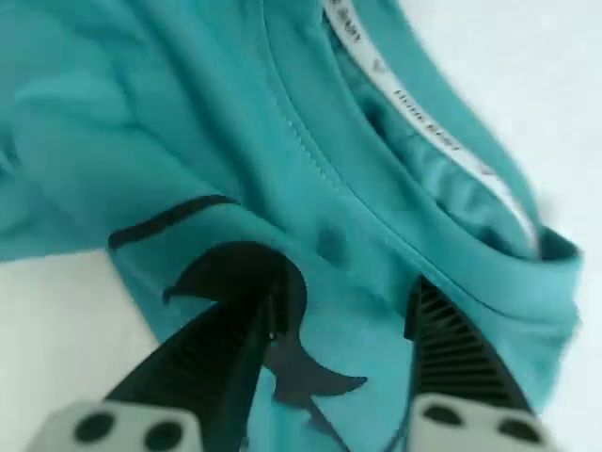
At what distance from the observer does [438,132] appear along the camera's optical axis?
0.14 metres

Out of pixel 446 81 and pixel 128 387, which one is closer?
pixel 128 387

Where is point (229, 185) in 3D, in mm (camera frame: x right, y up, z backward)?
(-28, 14, -142)

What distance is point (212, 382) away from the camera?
8.9 centimetres

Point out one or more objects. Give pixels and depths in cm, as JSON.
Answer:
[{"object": "teal shirt", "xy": [189, 123], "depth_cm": 13.9}]

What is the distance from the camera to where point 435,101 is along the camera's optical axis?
0.14m

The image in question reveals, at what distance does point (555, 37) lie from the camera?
5.95 inches

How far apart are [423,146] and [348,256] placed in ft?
0.15

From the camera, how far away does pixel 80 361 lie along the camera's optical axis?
0.16m

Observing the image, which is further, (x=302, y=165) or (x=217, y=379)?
(x=302, y=165)

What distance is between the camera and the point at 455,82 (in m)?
0.15

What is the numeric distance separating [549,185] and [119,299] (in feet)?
0.55

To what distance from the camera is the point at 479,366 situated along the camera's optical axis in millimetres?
90

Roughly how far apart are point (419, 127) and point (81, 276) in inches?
5.15

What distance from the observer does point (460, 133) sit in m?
0.15

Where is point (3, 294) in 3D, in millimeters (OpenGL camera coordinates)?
(-111, -24, -153)

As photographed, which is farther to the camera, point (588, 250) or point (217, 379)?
point (588, 250)

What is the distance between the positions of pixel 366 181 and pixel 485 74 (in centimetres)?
5.9
